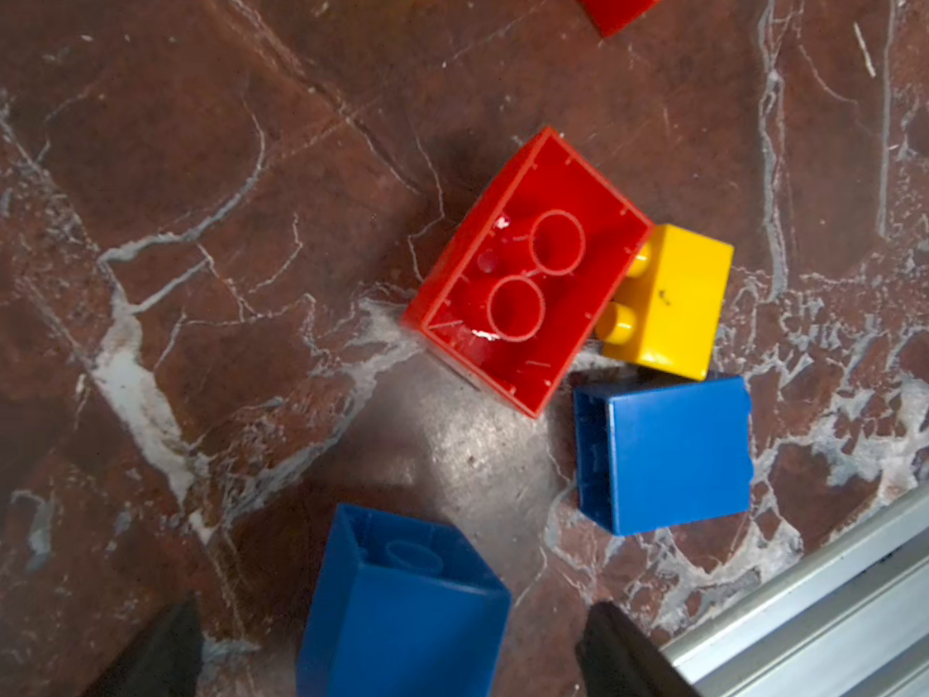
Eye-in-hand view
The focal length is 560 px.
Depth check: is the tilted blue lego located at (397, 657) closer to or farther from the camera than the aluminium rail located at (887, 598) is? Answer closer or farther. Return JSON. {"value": "closer"}
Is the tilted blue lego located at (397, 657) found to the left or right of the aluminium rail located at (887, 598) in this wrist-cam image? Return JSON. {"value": "left"}
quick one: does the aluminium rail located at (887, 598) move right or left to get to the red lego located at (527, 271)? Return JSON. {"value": "left"}
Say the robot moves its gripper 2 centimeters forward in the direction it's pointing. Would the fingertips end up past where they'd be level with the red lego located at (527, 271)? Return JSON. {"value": false}
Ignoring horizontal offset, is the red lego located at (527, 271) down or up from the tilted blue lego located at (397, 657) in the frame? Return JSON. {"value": "up"}
